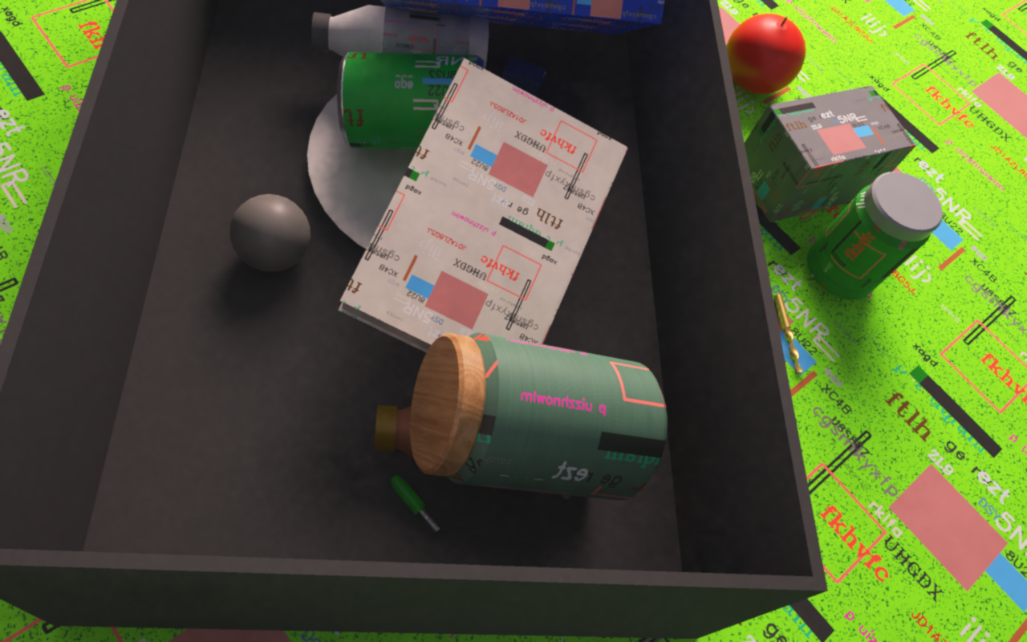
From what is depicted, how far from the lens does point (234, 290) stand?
0.599 m

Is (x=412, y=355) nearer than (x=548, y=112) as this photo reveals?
No

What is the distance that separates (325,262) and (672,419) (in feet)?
0.949

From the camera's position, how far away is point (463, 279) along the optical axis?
1.711ft

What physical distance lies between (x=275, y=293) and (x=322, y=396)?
91mm

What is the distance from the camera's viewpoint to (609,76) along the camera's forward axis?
780 mm

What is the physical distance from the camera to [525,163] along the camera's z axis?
54.5cm

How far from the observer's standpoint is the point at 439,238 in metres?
0.522

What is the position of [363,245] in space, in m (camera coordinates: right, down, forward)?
(-0.115, -0.058, 0.621)

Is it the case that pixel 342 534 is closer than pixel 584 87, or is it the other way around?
pixel 342 534

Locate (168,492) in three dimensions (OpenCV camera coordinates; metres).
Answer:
(-0.222, 0.110, 0.522)

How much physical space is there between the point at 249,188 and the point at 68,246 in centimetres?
22.2

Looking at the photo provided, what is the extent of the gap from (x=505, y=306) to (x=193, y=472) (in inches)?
9.13

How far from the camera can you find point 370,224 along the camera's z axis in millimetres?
635

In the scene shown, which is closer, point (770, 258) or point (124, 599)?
point (124, 599)

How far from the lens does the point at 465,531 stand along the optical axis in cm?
54.5

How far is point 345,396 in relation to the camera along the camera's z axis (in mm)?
575

